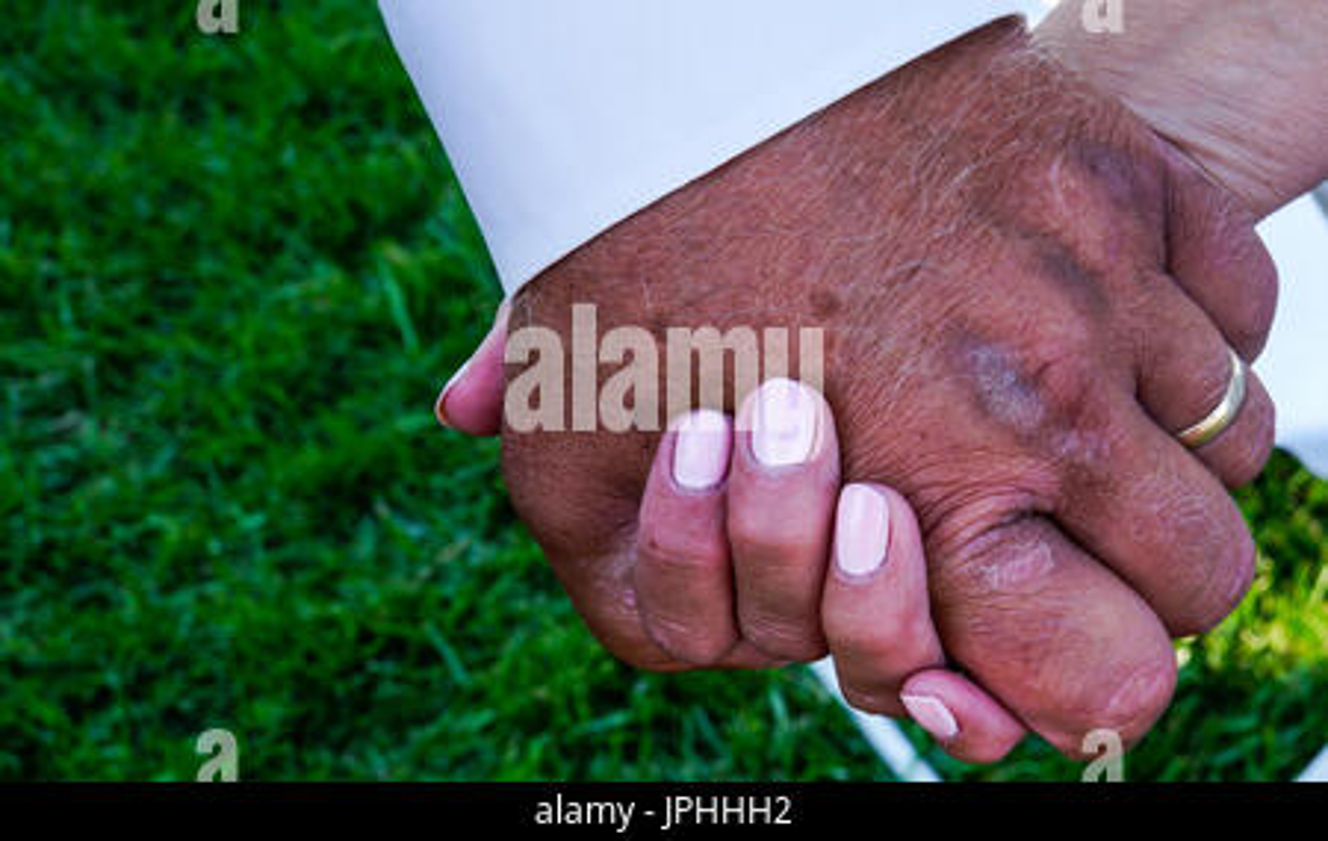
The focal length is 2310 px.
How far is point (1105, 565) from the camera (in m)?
0.437
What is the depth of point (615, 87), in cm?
40.6
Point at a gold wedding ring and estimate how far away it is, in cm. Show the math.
Location: (1220, 411)
Edges: (1193, 447), (1246, 370)
Apparent span = sqrt((1246 - 1193)**2 + (447 - 370)**2) = 93 px
Real span ~ 1.8 cm
Depth = focal length * real span / apparent span = 2310 * 1.8 / 93 = 44.7 cm
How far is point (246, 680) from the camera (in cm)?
64.0
